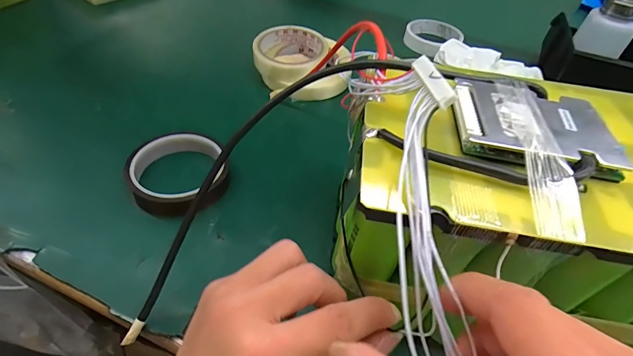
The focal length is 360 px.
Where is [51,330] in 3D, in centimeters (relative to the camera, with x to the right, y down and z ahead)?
(-37.4, 21.5, 49.9)

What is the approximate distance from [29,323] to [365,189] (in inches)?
23.38

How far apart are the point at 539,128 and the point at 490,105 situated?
0.027 metres

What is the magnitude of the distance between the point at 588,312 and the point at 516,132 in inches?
4.41

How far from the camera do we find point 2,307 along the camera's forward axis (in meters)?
0.484

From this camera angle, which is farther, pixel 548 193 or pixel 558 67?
pixel 558 67

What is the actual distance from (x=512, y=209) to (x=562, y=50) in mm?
440

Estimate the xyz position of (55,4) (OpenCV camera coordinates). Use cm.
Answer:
(-43.9, -29.0, 58.3)

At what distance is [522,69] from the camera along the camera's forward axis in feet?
1.621

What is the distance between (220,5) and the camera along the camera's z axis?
596 millimetres

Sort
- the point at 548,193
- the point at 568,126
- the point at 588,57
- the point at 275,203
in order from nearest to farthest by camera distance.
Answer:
the point at 548,193, the point at 568,126, the point at 275,203, the point at 588,57

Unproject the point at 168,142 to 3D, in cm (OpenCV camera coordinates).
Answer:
(-14.7, -3.5, 35.0)

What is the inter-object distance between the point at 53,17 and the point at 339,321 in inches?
28.06

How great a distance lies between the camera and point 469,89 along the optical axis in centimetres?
21.2

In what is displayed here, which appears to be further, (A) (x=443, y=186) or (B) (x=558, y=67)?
(B) (x=558, y=67)

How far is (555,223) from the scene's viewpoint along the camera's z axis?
159 mm

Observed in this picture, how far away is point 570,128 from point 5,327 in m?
0.695

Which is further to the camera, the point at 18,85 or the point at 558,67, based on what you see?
the point at 18,85

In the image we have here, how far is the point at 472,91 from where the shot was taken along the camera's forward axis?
0.211m

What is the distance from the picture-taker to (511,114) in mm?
196

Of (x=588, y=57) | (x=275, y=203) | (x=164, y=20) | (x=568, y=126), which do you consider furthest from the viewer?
(x=164, y=20)

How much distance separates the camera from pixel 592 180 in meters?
0.185

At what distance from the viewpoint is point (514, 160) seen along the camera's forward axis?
0.599ft
